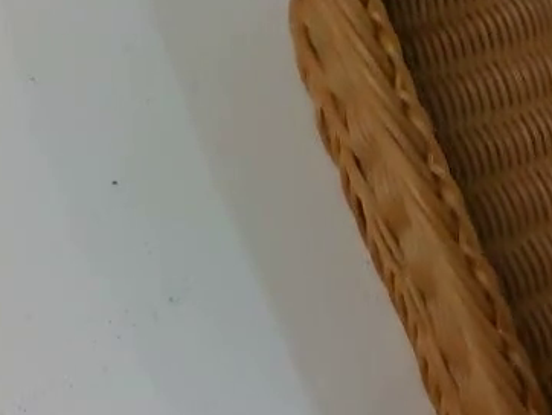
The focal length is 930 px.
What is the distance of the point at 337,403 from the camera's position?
1.032ft

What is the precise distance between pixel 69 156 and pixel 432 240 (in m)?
0.116

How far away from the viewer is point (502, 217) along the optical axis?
14.21 inches

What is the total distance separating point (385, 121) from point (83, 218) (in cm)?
9.8

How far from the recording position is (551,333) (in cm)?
35.4

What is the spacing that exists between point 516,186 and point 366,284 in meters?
0.079

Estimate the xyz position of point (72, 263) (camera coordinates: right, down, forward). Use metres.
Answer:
(-0.062, 0.017, 0.286)

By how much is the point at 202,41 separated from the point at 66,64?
0.171 ft

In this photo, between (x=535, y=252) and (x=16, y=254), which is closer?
(x=16, y=254)

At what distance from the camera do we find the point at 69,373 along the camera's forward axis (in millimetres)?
275

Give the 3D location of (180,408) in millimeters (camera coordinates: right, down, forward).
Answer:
(-29, 62, 287)

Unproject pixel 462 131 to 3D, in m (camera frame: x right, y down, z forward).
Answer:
(0.073, -0.030, 0.366)

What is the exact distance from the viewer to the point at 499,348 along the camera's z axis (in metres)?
0.263

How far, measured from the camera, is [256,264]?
0.316 m

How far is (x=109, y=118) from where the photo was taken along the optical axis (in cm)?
30.8

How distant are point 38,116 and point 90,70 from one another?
0.084ft

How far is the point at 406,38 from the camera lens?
36.9cm

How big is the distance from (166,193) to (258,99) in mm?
54

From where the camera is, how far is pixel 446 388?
306 mm

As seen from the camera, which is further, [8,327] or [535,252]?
[535,252]
